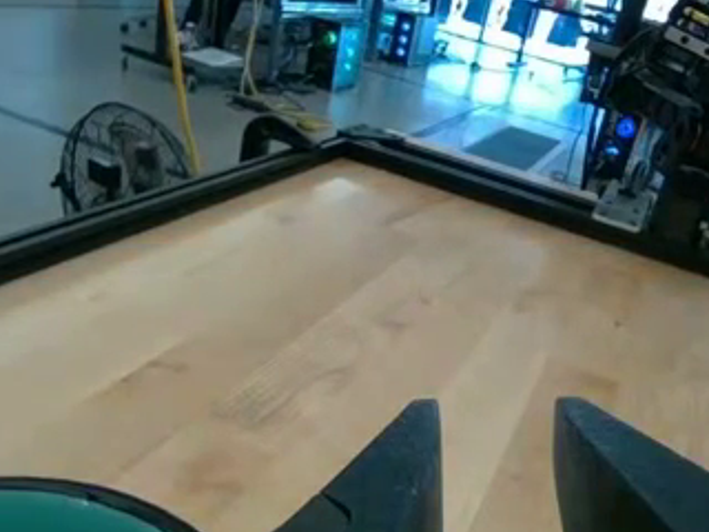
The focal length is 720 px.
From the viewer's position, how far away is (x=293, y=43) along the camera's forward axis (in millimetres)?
4827

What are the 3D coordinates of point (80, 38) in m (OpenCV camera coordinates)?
(-1.768, -1.479, 4.930)

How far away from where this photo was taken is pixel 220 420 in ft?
1.147

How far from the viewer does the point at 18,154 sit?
2.942 meters

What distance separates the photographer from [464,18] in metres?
4.631

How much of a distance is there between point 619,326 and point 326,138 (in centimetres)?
38.4

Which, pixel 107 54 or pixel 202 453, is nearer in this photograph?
pixel 202 453

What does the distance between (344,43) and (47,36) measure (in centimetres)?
187.9

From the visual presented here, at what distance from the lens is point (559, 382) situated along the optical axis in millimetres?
438

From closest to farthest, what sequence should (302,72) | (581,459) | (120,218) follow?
(581,459) < (120,218) < (302,72)

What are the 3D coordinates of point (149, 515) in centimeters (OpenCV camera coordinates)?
(-4.7, 5.8, 16.9)

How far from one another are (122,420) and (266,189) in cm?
35.2

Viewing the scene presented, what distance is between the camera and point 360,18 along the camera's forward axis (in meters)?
4.780

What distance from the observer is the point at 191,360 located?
0.392 meters

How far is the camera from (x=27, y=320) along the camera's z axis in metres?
0.401

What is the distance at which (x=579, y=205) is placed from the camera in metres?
0.751

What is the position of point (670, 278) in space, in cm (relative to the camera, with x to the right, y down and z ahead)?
(29.4, 1.1, 64.2)

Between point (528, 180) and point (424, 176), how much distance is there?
0.120 m

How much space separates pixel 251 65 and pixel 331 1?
0.683 metres

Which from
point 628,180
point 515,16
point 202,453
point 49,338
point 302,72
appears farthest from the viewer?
point 302,72

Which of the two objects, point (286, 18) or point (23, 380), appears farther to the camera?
point (286, 18)

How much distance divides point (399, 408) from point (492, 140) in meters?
3.939

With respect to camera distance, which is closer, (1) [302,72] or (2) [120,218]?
(2) [120,218]
